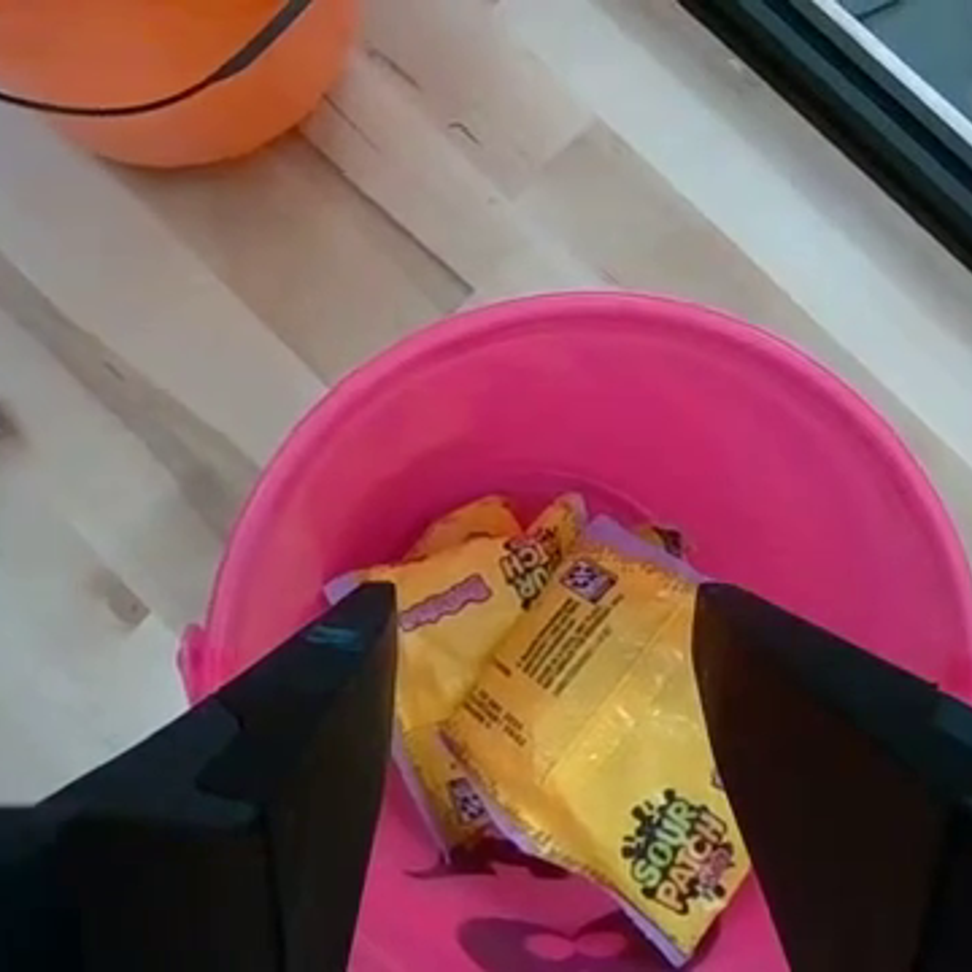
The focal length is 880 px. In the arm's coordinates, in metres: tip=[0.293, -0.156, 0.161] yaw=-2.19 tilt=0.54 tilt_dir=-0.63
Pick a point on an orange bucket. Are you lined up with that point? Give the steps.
Orange bucket: pixel (174, 82)
Where the gripper would land: (525, 635)
Offset right in the picture: about -0.082 m
Offset up in the picture: about 0.124 m
Picture right, in the arm's axes = (cos(yaw), sin(yaw)) = (cos(-2.19), sin(-2.19)) = (-0.580, -0.814)
Picture up, in the arm's axes = (-sin(yaw), cos(yaw)) = (0.814, -0.580)
Move = offset right * picture right + offset up * picture up = -0.082 * (-0.580, -0.814) + 0.124 * (0.814, -0.580) = (0.148, -0.005) m
New position = tip + move = (0.293, -0.156) + (0.148, -0.005) = (0.441, -0.161) m
Distance to move = sqrt(0.148^2 + (-0.005)^2) = 0.148 m
Lined up (within 0.02 m)? 0.148 >= 0.02, so no
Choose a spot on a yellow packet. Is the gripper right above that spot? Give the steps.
Yellow packet: pixel (576, 727)
Where the gripper would land: (525, 635)
Offset right in the picture: about 0.011 m
Offset up in the picture: about -0.021 m
Picture right, in the arm's axes = (cos(yaw), sin(yaw)) = (cos(-2.19), sin(-2.19)) = (-0.580, -0.814)
Picture up, in the arm's axes = (-sin(yaw), cos(yaw)) = (0.814, -0.580)
Move = offset right * picture right + offset up * picture up = 0.011 * (-0.580, -0.814) + (-0.021) * (0.814, -0.580) = (-0.023, 0.003) m
New position = tip + move = (0.293, -0.156) + (-0.023, 0.003) = (0.270, -0.153) m
Distance to move = sqrt((-0.023)^2 + 0.003^2) = 0.023 m
Lined up (within 0.02 m)? 0.023 >= 0.02, so no
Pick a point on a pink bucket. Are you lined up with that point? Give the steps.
Pink bucket: pixel (616, 395)
Where the gripper would land: (525, 635)
Offset right in the picture: about 0.019 m
Offset up in the picture: about 0.054 m
Picture right, in the arm's axes = (cos(yaw), sin(yaw)) = (cos(-2.19), sin(-2.19)) = (-0.580, -0.814)
Picture up, in the arm's axes = (-sin(yaw), cos(yaw)) = (0.814, -0.580)
Move = offset right * picture right + offset up * picture up = 0.019 * (-0.580, -0.814) + 0.054 * (0.814, -0.580) = (0.033, -0.047) m
New position = tip + move = (0.293, -0.156) + (0.033, -0.047) = (0.326, -0.203) m
Distance to move = sqrt(0.033^2 + (-0.047)^2) = 0.057 m
Lined up (within 0.02 m)? 0.057 >= 0.02, so no
